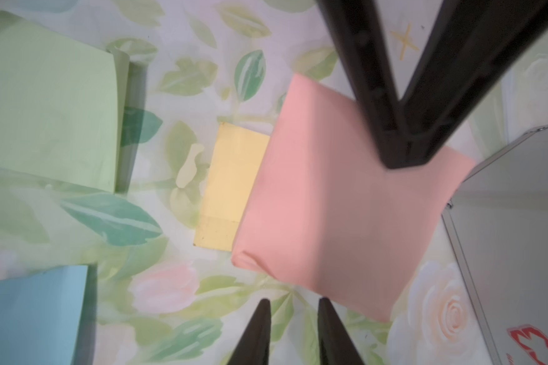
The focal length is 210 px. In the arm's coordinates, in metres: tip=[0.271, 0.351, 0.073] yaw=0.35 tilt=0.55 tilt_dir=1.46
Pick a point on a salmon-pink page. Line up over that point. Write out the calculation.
Salmon-pink page: at (340, 218)
Where the gripper would land: (273, 261)
Offset right in the image ~ 0.015 m
Offset up in the image ~ 0.037 m
Image right, in the arm's axes = (cos(yaw), sin(yaw)) = (cos(0.35), sin(0.35)) = (0.939, 0.343)
Image up, in the arm's axes = (-sin(yaw), cos(yaw)) = (-0.343, 0.939)
Move = offset right * image right + offset up * image up = 0.015 * (0.939, 0.343) + 0.037 * (-0.343, 0.939) = (0.001, 0.040) m
Goal = tip + move = (0.271, 0.351) + (0.001, 0.040) = (0.272, 0.391) m
Length of the move = sqrt(0.001**2 + 0.040**2) = 0.040 m
Lined up before moving (within 0.02 m)? 0.040 >= 0.02, so no
